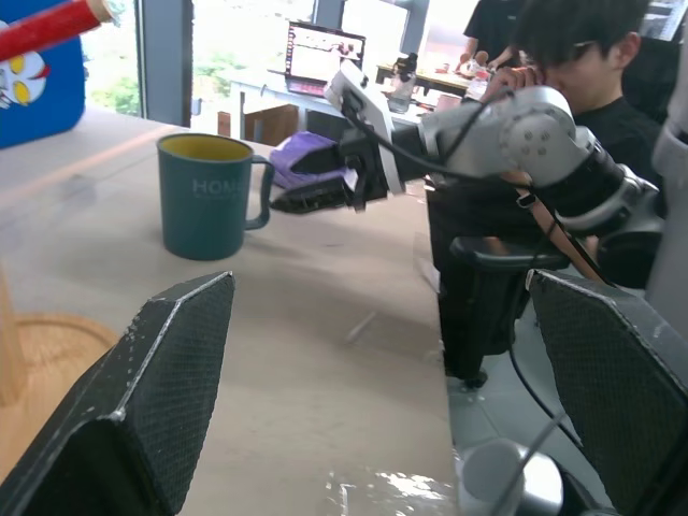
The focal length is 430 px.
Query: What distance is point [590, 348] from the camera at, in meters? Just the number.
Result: 0.075
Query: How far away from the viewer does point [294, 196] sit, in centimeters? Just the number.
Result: 40.6
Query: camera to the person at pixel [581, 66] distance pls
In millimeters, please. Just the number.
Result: 770
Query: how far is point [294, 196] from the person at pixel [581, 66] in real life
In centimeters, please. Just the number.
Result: 67.3
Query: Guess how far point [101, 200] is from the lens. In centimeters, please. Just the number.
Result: 41.6
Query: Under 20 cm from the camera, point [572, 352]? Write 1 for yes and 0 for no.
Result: 1
